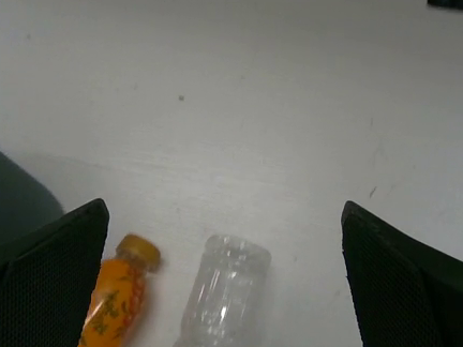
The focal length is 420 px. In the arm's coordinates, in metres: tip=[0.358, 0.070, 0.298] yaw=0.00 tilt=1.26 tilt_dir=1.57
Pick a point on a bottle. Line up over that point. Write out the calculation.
Bottle: pixel (118, 296)
Going straight down, the gripper lands at: (231, 284)
Offset right in the picture ≈ -0.094 m
Offset up in the picture ≈ -0.016 m
Picture right, in the arm's axes = (cos(yaw), sin(yaw)) = (cos(0.00), sin(0.00)) = (1.000, 0.000)
Picture up, in the arm's axes = (-sin(yaw), cos(yaw)) = (0.000, 1.000)
Move = offset right · picture right + offset up · picture up = -0.094 · (1.000, 0.000) + (-0.016) · (0.000, 1.000) = (-0.094, -0.016) m
New position = tip + move = (0.358, 0.070) + (-0.094, -0.016) = (0.264, 0.054) m
Distance to move = √((-0.094)² + (-0.016)²) = 0.095 m
Lined up to begin with (within 0.02 m)? 0.095 ≥ 0.02, so no
